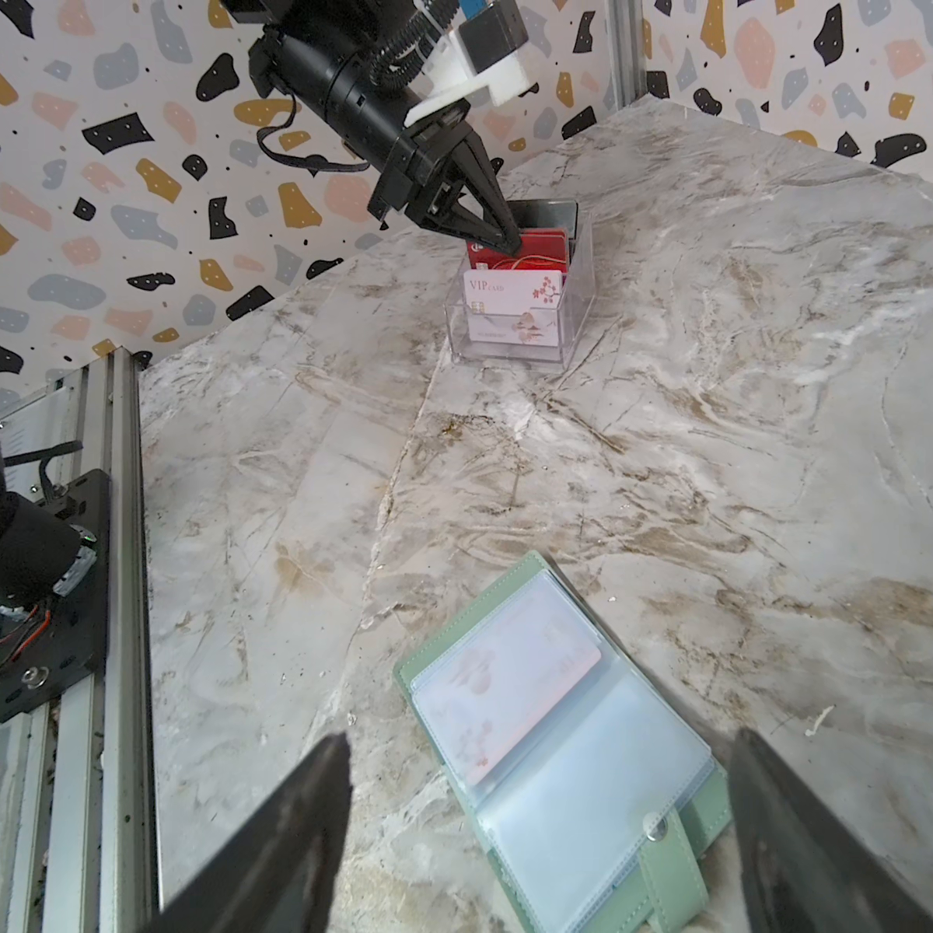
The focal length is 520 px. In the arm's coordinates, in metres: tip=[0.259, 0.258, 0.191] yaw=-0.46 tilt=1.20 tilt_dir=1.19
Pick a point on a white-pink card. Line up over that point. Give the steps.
White-pink card: at (514, 675)
Spot straight below the gripper: (616, 868)
Error right in the image ≈ -0.044 m
Error up in the image ≈ 0.078 m
Image right, in the arm's axes = (cos(yaw), sin(yaw)) = (cos(-0.46), sin(-0.46)) = (0.896, -0.444)
Image up, in the arm's axes = (-sin(yaw), cos(yaw)) = (0.444, 0.896)
Move = error right × image right + error up × image up = -0.044 × (0.896, -0.444) + 0.078 × (0.444, 0.896) = (-0.005, 0.089) m
Target = tip + move = (0.259, 0.258) + (-0.005, 0.089) = (0.254, 0.347) m
Length of the move = √((-0.005)² + 0.089²) = 0.089 m
Lined up to begin with (within 0.02 m)? 0.089 ≥ 0.02, so no
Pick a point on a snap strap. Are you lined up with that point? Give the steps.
Snap strap: at (664, 856)
Spot straight below the gripper: (616, 868)
Error right in the image ≈ 0.020 m
Error up in the image ≈ 0.002 m
Image right, in the arm's axes = (cos(yaw), sin(yaw)) = (cos(-0.46), sin(-0.46)) = (0.896, -0.444)
Image up, in the arm's axes = (-sin(yaw), cos(yaw)) = (0.444, 0.896)
Move = error right × image right + error up × image up = 0.020 × (0.896, -0.444) + 0.002 × (0.444, 0.896) = (0.019, -0.007) m
Target = tip + move = (0.259, 0.258) + (0.019, -0.007) = (0.278, 0.251) m
Length of the move = √(0.019² + (-0.007)²) = 0.02025 m
Lined up (within 0.02 m)? 0.02025 ≥ 0.02, so no
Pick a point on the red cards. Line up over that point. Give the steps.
Red cards: at (543, 246)
Spot straight below the gripper: (616, 868)
Error right in the image ≈ -0.011 m
Error up in the image ≈ 0.373 m
Image right, in the arm's axes = (cos(yaw), sin(yaw)) = (cos(-0.46), sin(-0.46)) = (0.896, -0.444)
Image up, in the arm's axes = (-sin(yaw), cos(yaw)) = (0.444, 0.896)
Move = error right × image right + error up × image up = -0.011 × (0.896, -0.444) + 0.373 × (0.444, 0.896) = (0.156, 0.339) m
Target = tip + move = (0.259, 0.258) + (0.156, 0.339) = (0.415, 0.597) m
Length of the move = √(0.156² + 0.339²) = 0.373 m
Lined up to begin with (within 0.02 m)? 0.373 ≥ 0.02, so no
